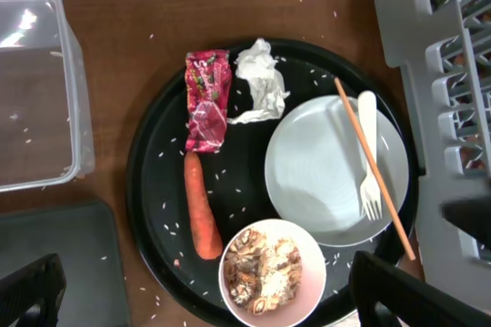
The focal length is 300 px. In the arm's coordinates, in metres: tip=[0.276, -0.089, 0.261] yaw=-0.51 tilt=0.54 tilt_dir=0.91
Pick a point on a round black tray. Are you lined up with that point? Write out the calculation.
Round black tray: pixel (150, 183)
Spot straight below the gripper: (188, 210)
Error right in the picture ≈ -0.046 m
Error up in the picture ≈ 0.031 m
Picture right, in the arm's axes = (cos(yaw), sin(yaw)) = (cos(-0.51), sin(-0.51)) = (0.873, -0.488)
Picture up, in the arm's axes = (-sin(yaw), cos(yaw)) = (0.488, 0.873)
Move = error right · picture right + error up · picture up = -0.046 · (0.873, -0.488) + 0.031 · (0.488, 0.873) = (-0.025, 0.050) m
Goal = tip + move = (0.276, -0.089) + (-0.025, 0.050) = (0.251, -0.039) m
Distance to move = √((-0.025)² + 0.050²) = 0.056 m
Lined up (within 0.02 m)? 0.056 ≥ 0.02, so no
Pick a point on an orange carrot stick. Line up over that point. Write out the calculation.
Orange carrot stick: pixel (202, 204)
Spot straight below the gripper: (188, 210)
Error right in the picture ≈ 0.016 m
Error up in the picture ≈ 0.007 m
Picture right, in the arm's axes = (cos(yaw), sin(yaw)) = (cos(-0.51), sin(-0.51)) = (0.873, -0.488)
Picture up, in the arm's axes = (-sin(yaw), cos(yaw)) = (0.488, 0.873)
Move = error right · picture right + error up · picture up = 0.016 · (0.873, -0.488) + 0.007 · (0.488, 0.873) = (0.017, -0.002) m
Goal = tip + move = (0.276, -0.089) + (0.017, -0.002) = (0.293, -0.091) m
Distance to move = √(0.017² + (-0.002)²) = 0.017 m
Lined up before the move (within 0.02 m)? 0.017 < 0.02, so yes
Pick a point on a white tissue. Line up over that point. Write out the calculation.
White tissue: pixel (259, 80)
Spot straight below the gripper: (188, 210)
Error right in the picture ≈ 0.084 m
Error up in the picture ≈ 0.158 m
Picture right, in the arm's axes = (cos(yaw), sin(yaw)) = (cos(-0.51), sin(-0.51)) = (0.873, -0.488)
Picture up, in the arm's axes = (-sin(yaw), cos(yaw)) = (0.488, 0.873)
Move = error right · picture right + error up · picture up = 0.084 · (0.873, -0.488) + 0.158 · (0.488, 0.873) = (0.150, 0.097) m
Goal = tip + move = (0.276, -0.089) + (0.150, 0.097) = (0.426, 0.008) m
Distance to move = √(0.150² + 0.097²) = 0.179 m
Lined up before the move (within 0.02 m)? 0.179 ≥ 0.02, so no
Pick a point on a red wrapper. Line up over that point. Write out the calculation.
Red wrapper: pixel (207, 101)
Spot straight below the gripper: (188, 210)
Error right in the picture ≈ 0.021 m
Error up in the picture ≈ 0.132 m
Picture right, in the arm's axes = (cos(yaw), sin(yaw)) = (cos(-0.51), sin(-0.51)) = (0.873, -0.488)
Picture up, in the arm's axes = (-sin(yaw), cos(yaw)) = (0.488, 0.873)
Move = error right · picture right + error up · picture up = 0.021 · (0.873, -0.488) + 0.132 · (0.488, 0.873) = (0.083, 0.105) m
Goal = tip + move = (0.276, -0.089) + (0.083, 0.105) = (0.359, 0.016) m
Distance to move = √(0.083² + 0.105²) = 0.134 m
Lined up before the move (within 0.02 m)? 0.134 ≥ 0.02, so no
